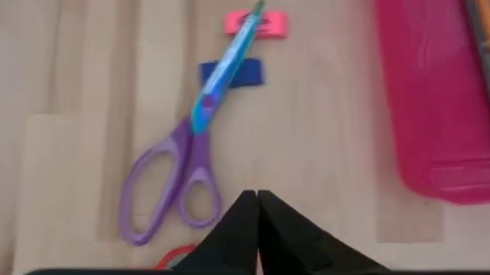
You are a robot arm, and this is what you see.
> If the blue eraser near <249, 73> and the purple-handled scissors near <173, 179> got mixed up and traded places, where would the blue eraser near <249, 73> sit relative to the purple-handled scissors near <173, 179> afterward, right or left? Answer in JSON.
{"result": "left"}
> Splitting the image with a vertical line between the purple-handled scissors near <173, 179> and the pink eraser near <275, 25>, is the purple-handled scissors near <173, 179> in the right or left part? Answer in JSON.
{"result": "left"}
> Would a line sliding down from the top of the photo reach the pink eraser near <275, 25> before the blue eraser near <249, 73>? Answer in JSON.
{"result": "yes"}
